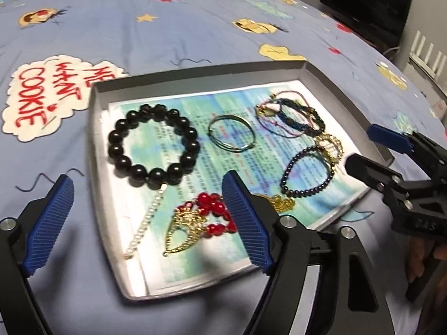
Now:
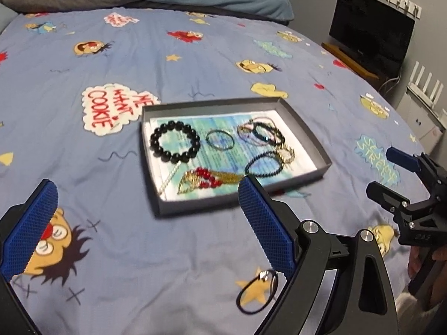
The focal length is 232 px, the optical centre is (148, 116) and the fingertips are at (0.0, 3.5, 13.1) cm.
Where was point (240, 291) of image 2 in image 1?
out of view
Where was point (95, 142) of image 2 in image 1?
[15, 153]
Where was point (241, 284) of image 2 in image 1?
out of view
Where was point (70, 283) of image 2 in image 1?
out of view
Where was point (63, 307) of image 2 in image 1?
out of view
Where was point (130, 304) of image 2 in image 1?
out of view
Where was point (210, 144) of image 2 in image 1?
[216, 143]
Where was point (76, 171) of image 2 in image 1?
out of view
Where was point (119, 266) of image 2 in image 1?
out of view
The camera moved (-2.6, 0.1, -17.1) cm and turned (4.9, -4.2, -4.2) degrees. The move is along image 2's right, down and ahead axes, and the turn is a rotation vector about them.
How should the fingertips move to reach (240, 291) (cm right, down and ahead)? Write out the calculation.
In image 1: out of view, so can't triangulate
Depth by eye ≈ 18.5 cm
Right of the camera ≈ 10.1 cm
Down from the camera ≈ 19.3 cm
Offset = (right, down, depth) - fingertips = (10.1, 19.3, 18.5) - (0.0, 3.5, 13.1) = (10.1, 15.8, 5.4) cm
If I closed now, would that point be between the fingertips? no
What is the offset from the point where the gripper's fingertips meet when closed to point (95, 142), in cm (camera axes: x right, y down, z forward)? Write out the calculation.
In image 1: (15, 153)
Lens distortion: too large to triangulate
Depth by eye ≈ 36.2 cm
Right of the camera ≈ -8.6 cm
Down from the camera ≈ 4.1 cm
Offset = (right, down, depth) - fingertips = (-8.6, 4.1, 36.2) - (0.0, 3.5, 13.1) = (-8.6, 0.6, 23.1) cm
If I closed now, would that point be between the fingertips? no
